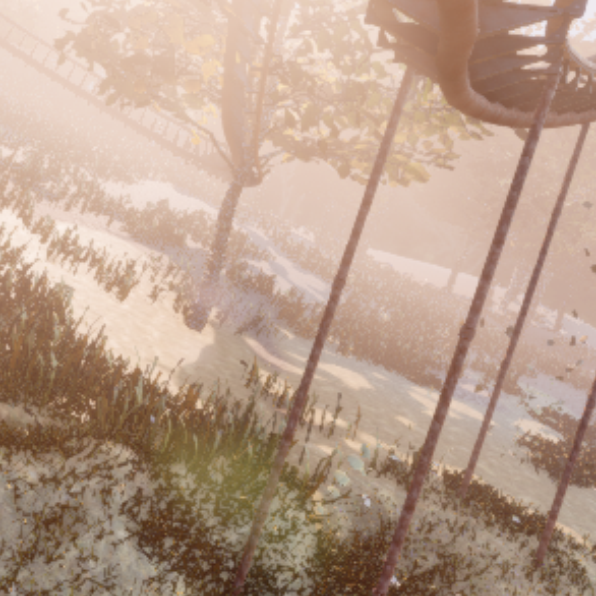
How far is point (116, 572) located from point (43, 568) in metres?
1.13

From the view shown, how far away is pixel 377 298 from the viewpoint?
2139 inches

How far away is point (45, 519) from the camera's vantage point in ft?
34.7

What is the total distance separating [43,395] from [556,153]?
5796cm

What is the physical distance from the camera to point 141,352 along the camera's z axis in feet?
65.2

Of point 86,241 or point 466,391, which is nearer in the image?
point 86,241

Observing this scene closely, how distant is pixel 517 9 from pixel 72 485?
964 centimetres

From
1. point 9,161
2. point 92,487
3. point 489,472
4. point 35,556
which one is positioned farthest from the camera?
point 9,161

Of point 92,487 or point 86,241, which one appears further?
point 86,241

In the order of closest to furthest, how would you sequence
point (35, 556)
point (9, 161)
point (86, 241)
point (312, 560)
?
1. point (35, 556)
2. point (312, 560)
3. point (86, 241)
4. point (9, 161)

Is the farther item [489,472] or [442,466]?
[489,472]

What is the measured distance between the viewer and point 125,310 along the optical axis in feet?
73.5

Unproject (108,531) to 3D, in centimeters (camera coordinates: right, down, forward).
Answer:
(-310, 366, 1086)

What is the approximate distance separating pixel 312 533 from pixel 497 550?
5.07m

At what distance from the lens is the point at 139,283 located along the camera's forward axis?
25750mm

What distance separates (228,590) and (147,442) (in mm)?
3033

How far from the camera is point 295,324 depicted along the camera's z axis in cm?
3341

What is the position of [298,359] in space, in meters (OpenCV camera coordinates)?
(-0.17, 2.30, 27.85)

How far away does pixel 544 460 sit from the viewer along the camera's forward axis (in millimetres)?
26018

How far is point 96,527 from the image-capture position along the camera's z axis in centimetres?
1080

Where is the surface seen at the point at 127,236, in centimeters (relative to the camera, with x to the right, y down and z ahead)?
(-832, -302, 3065)

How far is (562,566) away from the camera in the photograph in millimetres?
16300

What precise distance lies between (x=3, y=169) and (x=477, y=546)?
76.5ft
